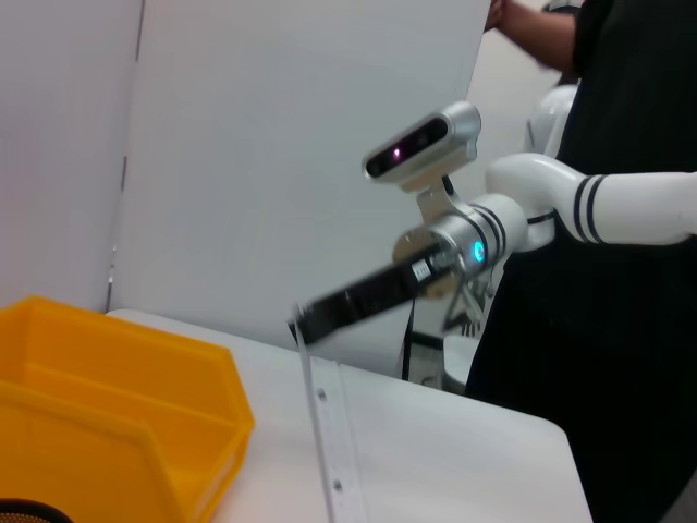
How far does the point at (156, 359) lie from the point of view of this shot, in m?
0.561 meters
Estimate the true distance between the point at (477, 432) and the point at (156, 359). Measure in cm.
38.8 centimeters
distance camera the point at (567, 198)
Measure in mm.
551 millimeters
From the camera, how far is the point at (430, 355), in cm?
264.1 centimeters
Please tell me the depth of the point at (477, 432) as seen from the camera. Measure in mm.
763 millimeters
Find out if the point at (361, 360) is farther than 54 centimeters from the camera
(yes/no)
yes
